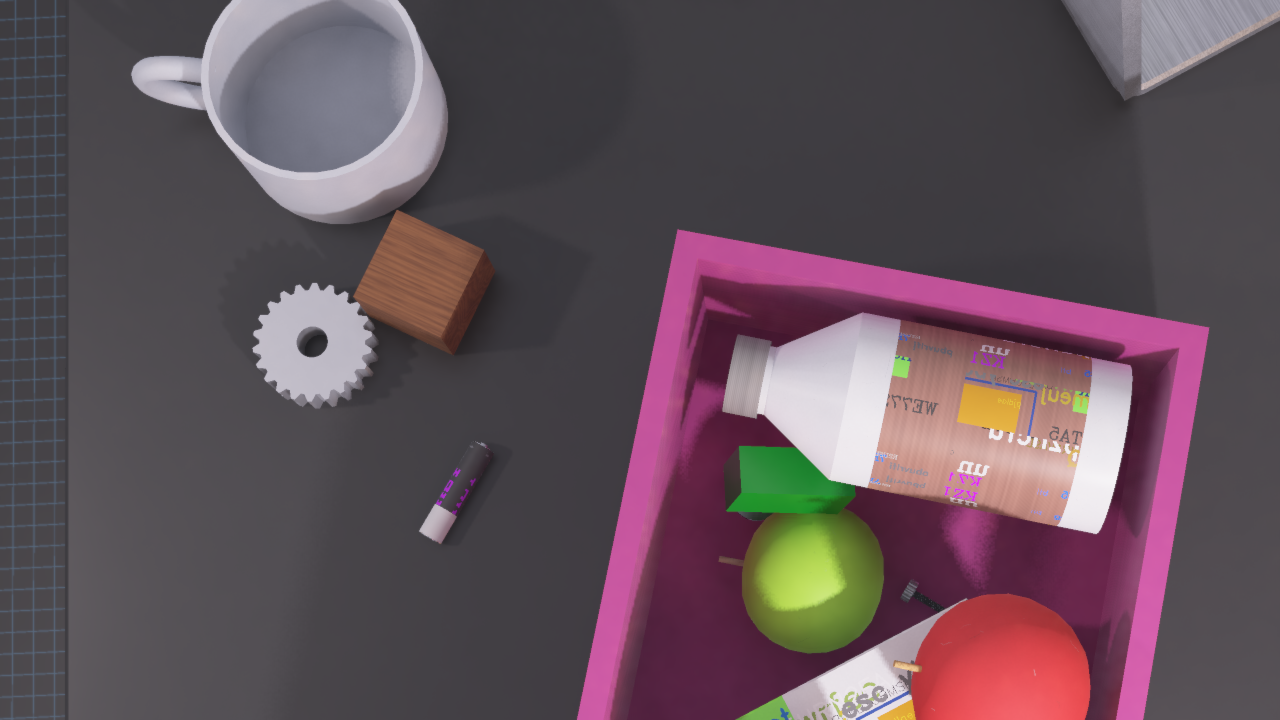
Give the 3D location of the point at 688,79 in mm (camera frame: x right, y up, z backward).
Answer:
(21, 120, -1112)

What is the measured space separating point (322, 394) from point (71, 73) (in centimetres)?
18.8

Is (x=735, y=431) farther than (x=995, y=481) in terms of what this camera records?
Yes

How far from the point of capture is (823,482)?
3.284ft

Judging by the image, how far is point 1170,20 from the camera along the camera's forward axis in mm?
1091

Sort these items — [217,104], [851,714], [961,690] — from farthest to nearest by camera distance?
[217,104] > [851,714] > [961,690]

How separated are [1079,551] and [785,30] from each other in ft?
0.833

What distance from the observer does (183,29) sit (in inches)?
44.46

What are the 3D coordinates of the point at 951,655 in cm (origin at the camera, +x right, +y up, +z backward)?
(11.0, -10.5, -92.0)

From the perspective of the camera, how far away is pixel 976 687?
35.86 inches

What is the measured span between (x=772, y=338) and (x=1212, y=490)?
0.191 metres

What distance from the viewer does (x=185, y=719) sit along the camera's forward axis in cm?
107.5

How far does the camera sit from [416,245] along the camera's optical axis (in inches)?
41.89

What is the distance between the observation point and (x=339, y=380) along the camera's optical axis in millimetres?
1078

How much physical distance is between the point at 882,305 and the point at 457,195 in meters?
0.213

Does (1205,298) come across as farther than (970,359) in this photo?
Yes

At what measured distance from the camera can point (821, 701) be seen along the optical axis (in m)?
0.977
